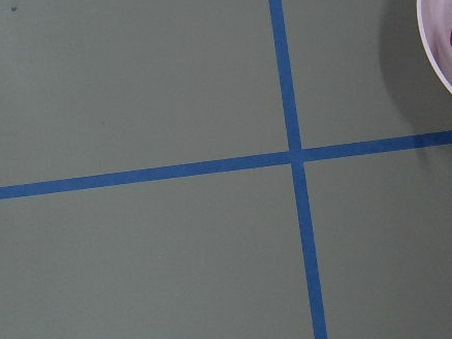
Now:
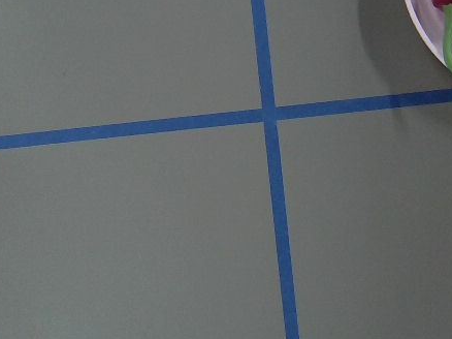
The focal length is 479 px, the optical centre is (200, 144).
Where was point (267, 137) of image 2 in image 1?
[295, 179]
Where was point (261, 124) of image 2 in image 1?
[289, 166]
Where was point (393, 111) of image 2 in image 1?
[418, 151]
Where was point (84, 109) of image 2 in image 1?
[121, 155]
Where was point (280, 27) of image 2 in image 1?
[304, 73]
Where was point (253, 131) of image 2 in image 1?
[281, 173]
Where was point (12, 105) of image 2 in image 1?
[56, 153]
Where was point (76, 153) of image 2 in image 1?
[115, 196]
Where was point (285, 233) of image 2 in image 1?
[315, 270]
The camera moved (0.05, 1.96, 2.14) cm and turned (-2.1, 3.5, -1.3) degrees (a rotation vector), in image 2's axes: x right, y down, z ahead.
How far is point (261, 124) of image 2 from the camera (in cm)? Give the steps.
In image 1: (289, 166)
Lens distortion: small
Without the rotation = (289, 166) rotated by (2.1, -3.5, 1.3) degrees = (259, 150)
Shift in y = 150 − 124 = 26 px
Pixels from centre = 150 − 144 = 6 px
Depth = (focal length × move down − pixels from centre × move ahead) ÷ shift = (479 × 1.96 − 6 × 2.14) ÷ 26 = (938.84 − 12.84) ÷ 26 = 926 ÷ 26 = 35.6 cm
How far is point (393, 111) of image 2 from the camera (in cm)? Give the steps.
In image 1: (418, 151)
Lens distortion: small
Without the rotation = (418, 151) rotated by (2.1, -3.5, 1.3) degrees = (384, 138)
Shift in y = 138 − 111 = 27 px
Pixels from centre = 138 − 144 = -6 px
Depth = (focal length × move down − pixels from centre × move ahead) ÷ shift = (479 × 1.96 − (-6) × 2.14) ÷ 27 = (938.84 − (-12.84)) ÷ 27 = 951.68 ÷ 27 = 35.2 cm
